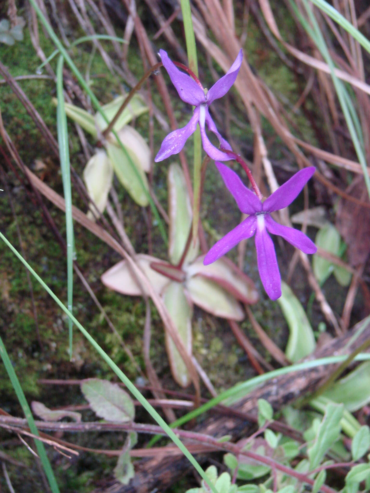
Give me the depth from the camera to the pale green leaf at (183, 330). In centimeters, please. Around 21.6 cm
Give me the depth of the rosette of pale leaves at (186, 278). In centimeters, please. Around 22.6 cm
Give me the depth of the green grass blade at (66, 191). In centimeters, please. Around 17.5 cm
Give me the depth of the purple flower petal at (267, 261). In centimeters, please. Around 15.2 cm
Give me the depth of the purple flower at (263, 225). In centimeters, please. Around 15.6 cm
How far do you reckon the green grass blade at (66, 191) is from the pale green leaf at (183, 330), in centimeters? Around 7.7 cm
